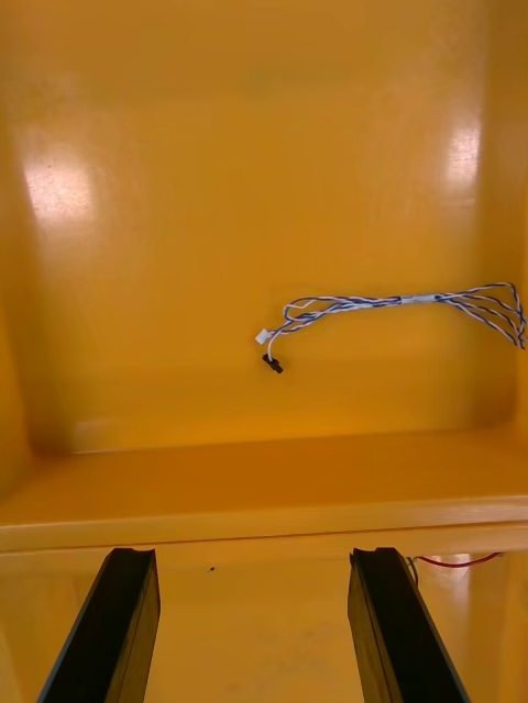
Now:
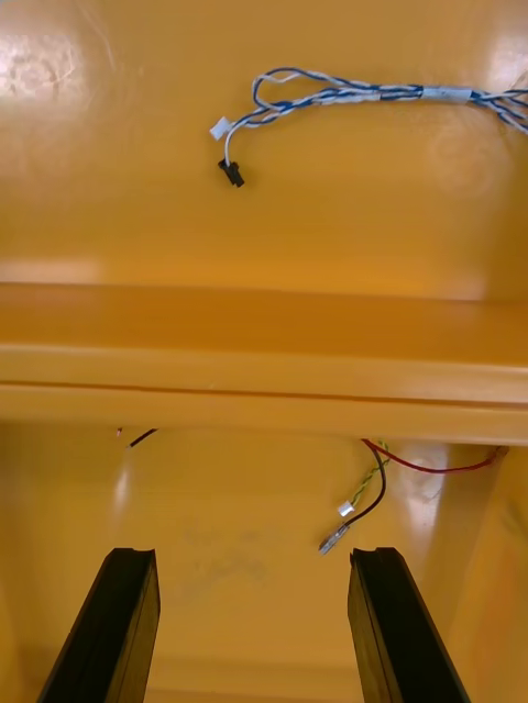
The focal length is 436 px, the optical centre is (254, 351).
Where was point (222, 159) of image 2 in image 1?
[265, 354]
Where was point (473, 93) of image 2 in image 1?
[436, 296]
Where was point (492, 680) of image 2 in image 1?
out of view
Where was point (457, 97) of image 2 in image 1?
[425, 301]
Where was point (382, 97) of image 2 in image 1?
[373, 305]
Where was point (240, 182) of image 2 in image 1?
[280, 370]
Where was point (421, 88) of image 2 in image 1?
[399, 298]
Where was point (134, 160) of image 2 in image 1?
[203, 362]
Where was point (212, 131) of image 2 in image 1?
[257, 338]
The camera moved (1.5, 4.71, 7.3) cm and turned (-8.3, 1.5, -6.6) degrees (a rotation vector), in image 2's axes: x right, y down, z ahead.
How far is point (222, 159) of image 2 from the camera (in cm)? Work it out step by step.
Match in image 1: (265, 354)
Lens distortion: small
With the camera's turn undone = (265, 354) rotated by (8.3, -1.5, 6.6) degrees = (257, 291)
Parallax in y = 291 - 159 = 132 px
Pixels from centre = 291 - 351 = -60 px
Depth = (focal length * move down - pixels from centre * move ahead) / parallax = (436 * 4.71 - (-60) * 7.3) / 132 = (2053.56 - (-438)) / 132 = 2491.56 / 132 = 18.9 cm
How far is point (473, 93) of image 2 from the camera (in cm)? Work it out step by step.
Match in image 1: (436, 296)
Lens distortion: small
With the camera's turn undone = (436, 296) rotated by (8.3, -1.5, 6.6) degrees = (436, 253)
Parallax in y = 253 - 93 = 160 px
Pixels from centre = 253 - 351 = -98 px
Depth = (focal length * move down - pixels from centre * move ahead) / parallax = (436 * 4.71 - (-98) * 7.3) / 160 = (2053.56 - (-715.4)) / 160 = 2768.96 / 160 = 17.3 cm
